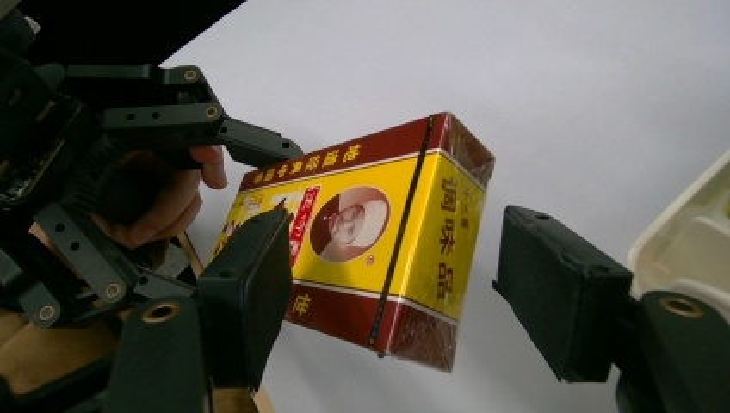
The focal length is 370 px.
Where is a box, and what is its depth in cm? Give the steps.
Position in the image: (381, 195)
Endpoints: (329, 334), (369, 135)
Span in the image = √((369 - 329)² + (334 - 135)²) = 203 px
Actual span ≈ 6.1 cm
Distance = focal length × actual span / span in the image = 370 × 6.1 / 203 = 11.1 cm
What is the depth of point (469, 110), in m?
0.270
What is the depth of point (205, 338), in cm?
6.7
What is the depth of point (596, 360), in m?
0.071
